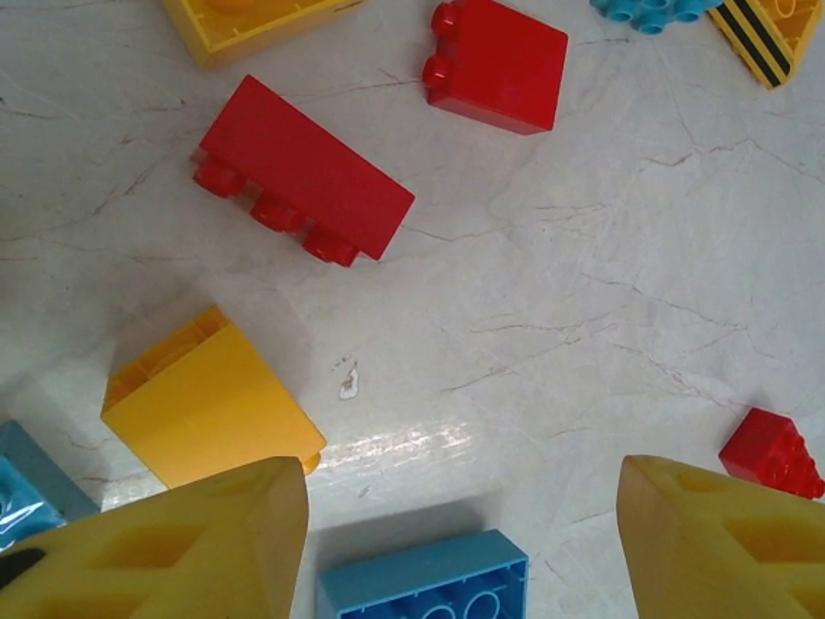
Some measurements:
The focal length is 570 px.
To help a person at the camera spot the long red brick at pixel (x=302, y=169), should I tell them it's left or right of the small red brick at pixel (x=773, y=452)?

left

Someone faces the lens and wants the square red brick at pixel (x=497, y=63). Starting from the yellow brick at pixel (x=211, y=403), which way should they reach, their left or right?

left

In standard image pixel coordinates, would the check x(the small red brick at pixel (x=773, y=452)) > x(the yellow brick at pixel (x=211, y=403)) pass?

yes

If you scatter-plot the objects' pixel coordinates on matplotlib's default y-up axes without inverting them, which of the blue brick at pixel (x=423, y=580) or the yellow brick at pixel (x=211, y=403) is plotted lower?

the yellow brick

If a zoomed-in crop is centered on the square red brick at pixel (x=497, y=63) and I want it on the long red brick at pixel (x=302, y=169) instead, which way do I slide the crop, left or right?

left

